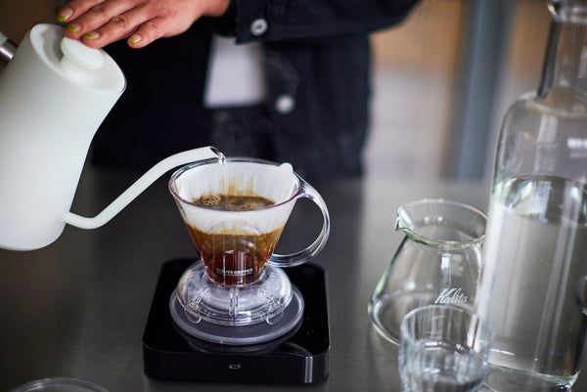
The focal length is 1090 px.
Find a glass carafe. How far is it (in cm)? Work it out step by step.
Location: (429, 262)
Endpoints: (381, 334), (468, 205)
Size in pixels = √((468 − 381)² + (334 − 205)²) = 156 px
Actual size ≈ 13.9 cm
Depth = focal length × actual size / size in pixels = 1090 × 13.9 / 156 = 97.1 cm
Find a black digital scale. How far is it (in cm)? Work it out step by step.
Location: (239, 359)
Endpoints: (143, 343), (329, 337)
Size in pixels = √((329 − 143)² + (343 − 337)²) = 186 px
Actual size ≈ 15.4 cm
Depth = focal length × actual size / size in pixels = 1090 × 15.4 / 186 = 90.2 cm
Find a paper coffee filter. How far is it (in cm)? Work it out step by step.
Location: (238, 185)
Endpoints: (179, 196), (296, 191)
Size in pixels = √((296 − 179)² + (196 − 191)²) = 117 px
Actual size ≈ 10.2 cm
Depth = focal length × actual size / size in pixels = 1090 × 10.2 / 117 = 95.0 cm
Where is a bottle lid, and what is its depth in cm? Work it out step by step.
Location: (79, 57)
Endpoints: (61, 49), (103, 64)
Size in pixels = √((103 − 61)² + (64 − 49)²) = 45 px
Actual size ≈ 3.5 cm
Depth = focal length × actual size / size in pixels = 1090 × 3.5 / 45 = 84.8 cm
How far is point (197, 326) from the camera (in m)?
0.922
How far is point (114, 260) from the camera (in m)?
1.104
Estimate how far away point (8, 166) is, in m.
0.872
